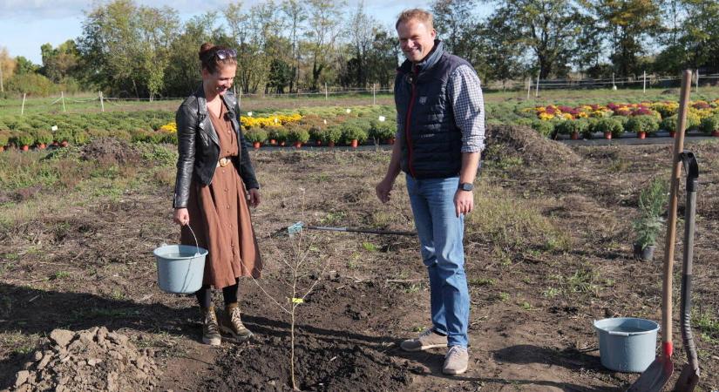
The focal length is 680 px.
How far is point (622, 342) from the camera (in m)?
3.244
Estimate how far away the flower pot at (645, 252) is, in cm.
522.3
